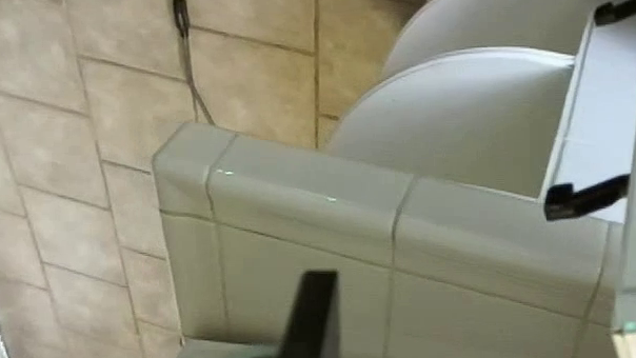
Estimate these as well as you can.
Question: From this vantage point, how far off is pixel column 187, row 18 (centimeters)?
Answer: about 176.5 centimeters

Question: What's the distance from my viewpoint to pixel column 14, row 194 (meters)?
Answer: about 2.358 meters

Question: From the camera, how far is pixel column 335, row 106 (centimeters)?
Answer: about 173.2 centimeters

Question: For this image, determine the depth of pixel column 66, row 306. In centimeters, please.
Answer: about 258.7 centimeters

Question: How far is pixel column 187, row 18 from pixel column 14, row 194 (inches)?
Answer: about 36.6 inches

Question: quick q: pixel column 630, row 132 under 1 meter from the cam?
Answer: yes

